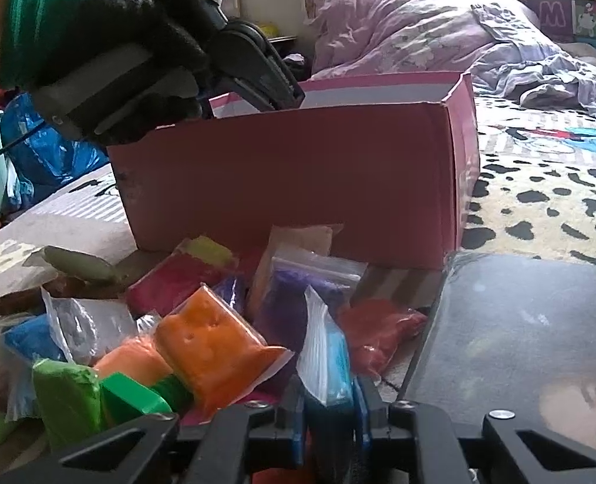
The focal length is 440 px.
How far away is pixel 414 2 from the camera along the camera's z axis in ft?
3.659

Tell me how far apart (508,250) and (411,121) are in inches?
4.65

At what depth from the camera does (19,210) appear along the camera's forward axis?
43.21 inches

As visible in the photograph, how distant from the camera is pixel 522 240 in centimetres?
28.7

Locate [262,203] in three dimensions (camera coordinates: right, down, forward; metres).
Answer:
(-0.024, -0.026, 0.293)

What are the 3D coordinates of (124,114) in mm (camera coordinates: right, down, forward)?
(-110, -83, 256)

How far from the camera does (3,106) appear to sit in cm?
114.7

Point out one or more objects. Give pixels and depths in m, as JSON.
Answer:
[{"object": "glossy printed sheet", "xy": [589, 329], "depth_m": 0.152}, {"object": "pink box", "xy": [301, 170], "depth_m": 0.270}]

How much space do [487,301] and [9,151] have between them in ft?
4.358

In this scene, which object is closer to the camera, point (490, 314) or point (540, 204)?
point (490, 314)

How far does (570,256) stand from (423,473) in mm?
259

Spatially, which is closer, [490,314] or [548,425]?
[548,425]

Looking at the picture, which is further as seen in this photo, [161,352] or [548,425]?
[161,352]

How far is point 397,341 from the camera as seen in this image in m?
0.199

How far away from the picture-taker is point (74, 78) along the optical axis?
221 mm

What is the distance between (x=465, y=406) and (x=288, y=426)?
3.01 inches

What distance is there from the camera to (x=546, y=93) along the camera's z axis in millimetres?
749

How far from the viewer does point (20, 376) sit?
7.19 inches
